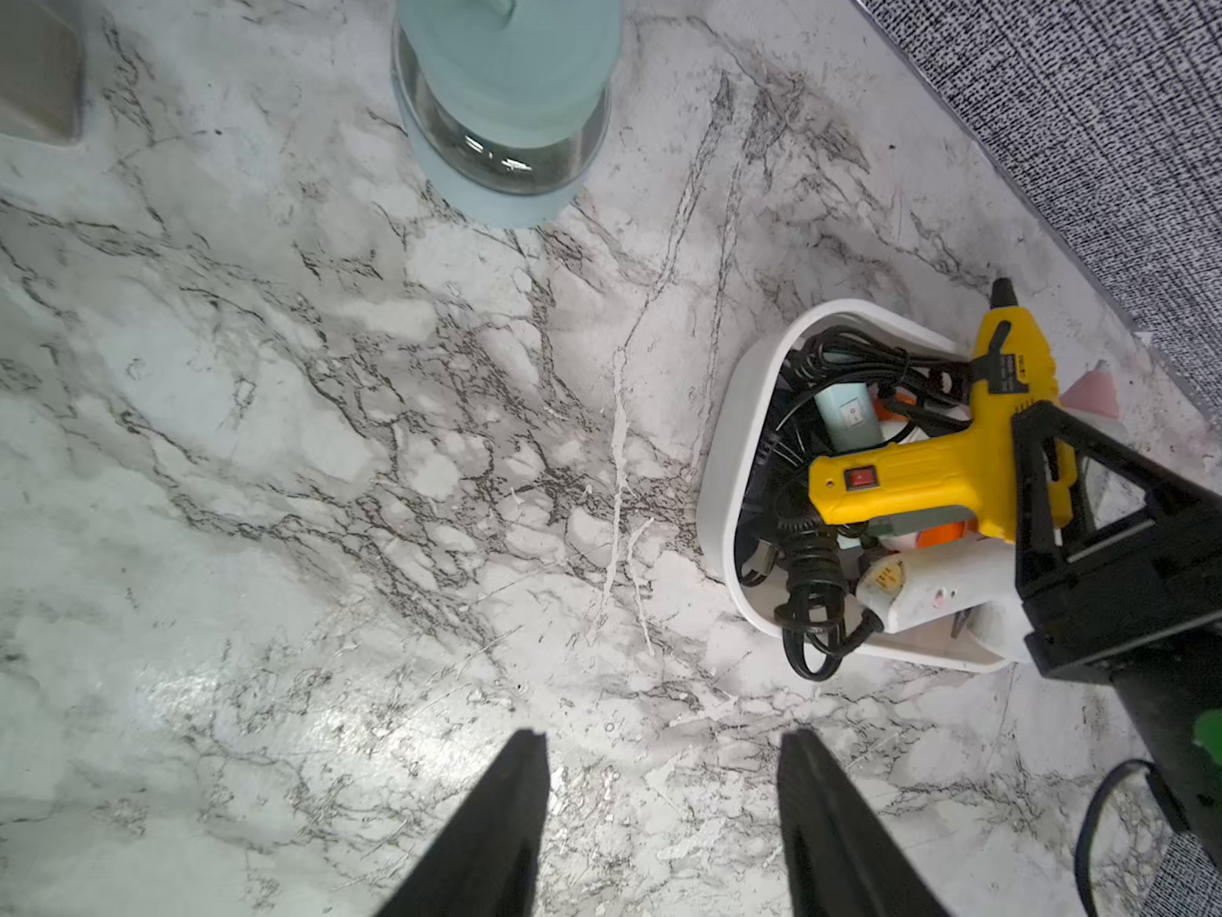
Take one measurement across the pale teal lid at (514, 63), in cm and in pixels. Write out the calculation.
Real span ≈ 5.8 cm
Opposite edges: (420, 63), (615, 63)
Span in the image = 615 − 420 = 195 px
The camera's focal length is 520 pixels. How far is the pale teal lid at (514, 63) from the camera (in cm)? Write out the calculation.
Depth = focal length × real span / span in the image = 520 × 5.8 / 195 = 15.5 cm
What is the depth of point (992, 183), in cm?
35.5
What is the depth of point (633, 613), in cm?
30.6
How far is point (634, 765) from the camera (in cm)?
31.9
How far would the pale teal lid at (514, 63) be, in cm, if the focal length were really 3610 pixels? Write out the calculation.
Depth = focal length × real span / span in the image = 3610 × 5.8 / 195 = 107.4 cm
